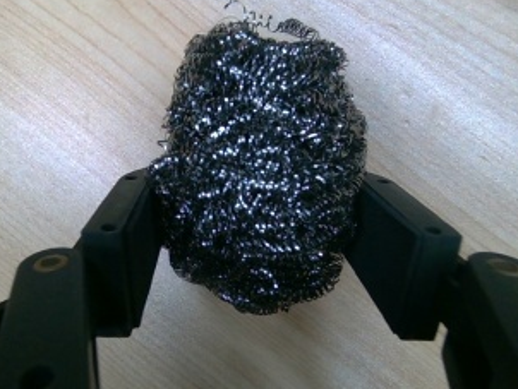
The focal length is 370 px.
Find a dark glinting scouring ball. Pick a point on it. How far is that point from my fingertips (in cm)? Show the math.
Where the fingertips would meet: at (250, 204), depth ≈ 11.2 cm
Dark glinting scouring ball: at (258, 172), depth ≈ 7.5 cm
Forward = object depth − fingertip depth = 7.5 − 11.2 = -3.7 cm
Right of the fingertips ≈ -0.1 cm
Down from the fingertips ≈ -0.9 cm
Straight-line distance = √(forward² + right² + down²) = √((-3.7)² + (-0.1)² + (-0.9)²) = 3.8 cm
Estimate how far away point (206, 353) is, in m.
0.13
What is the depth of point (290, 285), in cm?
8.1
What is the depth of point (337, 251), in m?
0.08
